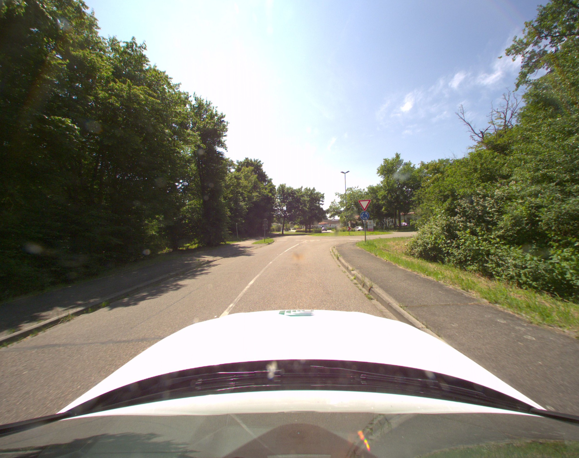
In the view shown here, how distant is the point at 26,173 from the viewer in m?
6.78

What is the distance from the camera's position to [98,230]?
8892mm

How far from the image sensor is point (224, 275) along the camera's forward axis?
7.43 metres

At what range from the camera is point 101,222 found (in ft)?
30.3

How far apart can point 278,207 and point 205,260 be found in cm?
3172

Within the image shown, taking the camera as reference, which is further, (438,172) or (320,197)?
(320,197)

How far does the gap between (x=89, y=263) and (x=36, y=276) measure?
171cm

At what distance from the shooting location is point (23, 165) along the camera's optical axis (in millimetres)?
7088

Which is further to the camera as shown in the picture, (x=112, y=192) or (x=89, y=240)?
(x=112, y=192)

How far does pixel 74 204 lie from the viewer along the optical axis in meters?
10.4

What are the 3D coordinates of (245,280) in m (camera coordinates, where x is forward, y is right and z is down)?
(6.48, -1.44, 1.55)

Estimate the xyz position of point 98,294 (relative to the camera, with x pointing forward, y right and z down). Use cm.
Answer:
(544, -489, 165)

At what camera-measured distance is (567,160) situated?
6390 millimetres

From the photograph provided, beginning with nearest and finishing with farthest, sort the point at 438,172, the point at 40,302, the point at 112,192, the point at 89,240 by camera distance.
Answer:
1. the point at 40,302
2. the point at 89,240
3. the point at 112,192
4. the point at 438,172

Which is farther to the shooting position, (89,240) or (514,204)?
(89,240)

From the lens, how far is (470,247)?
7882 millimetres

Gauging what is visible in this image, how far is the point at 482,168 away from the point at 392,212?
3595 cm

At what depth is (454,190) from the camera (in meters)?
10.1

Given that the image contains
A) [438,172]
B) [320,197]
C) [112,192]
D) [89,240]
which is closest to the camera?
[89,240]

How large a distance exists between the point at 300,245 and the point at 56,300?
14.3 m

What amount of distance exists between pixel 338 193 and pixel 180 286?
5682 centimetres

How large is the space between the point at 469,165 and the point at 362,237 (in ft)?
57.8

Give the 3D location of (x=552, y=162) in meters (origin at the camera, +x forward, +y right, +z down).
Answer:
(6.35, 7.60, -1.90)
